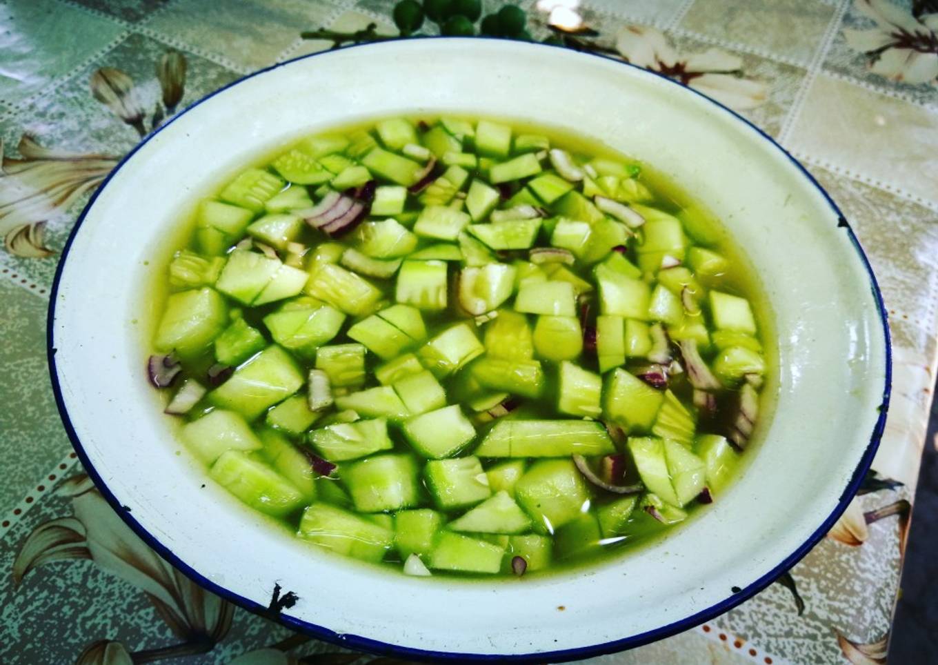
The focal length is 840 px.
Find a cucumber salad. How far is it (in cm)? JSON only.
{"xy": [461, 347], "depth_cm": 27.6}
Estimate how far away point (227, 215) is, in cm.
29.9
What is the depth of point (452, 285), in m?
0.294
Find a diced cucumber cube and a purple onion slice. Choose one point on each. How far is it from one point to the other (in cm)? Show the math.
Diced cucumber cube: pixel (546, 439), depth ≈ 25.6 cm
Purple onion slice: pixel (602, 482), depth ≈ 24.9 cm
Difference across the image ≈ 2.0 cm
Depth difference = 25.6 - 24.9 = 0.7 cm
Total distance = sqrt(difference across the image^2 + depth difference^2) = sqrt(2.0^2 + 0.7^2) = 2.1 cm
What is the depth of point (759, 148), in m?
0.289
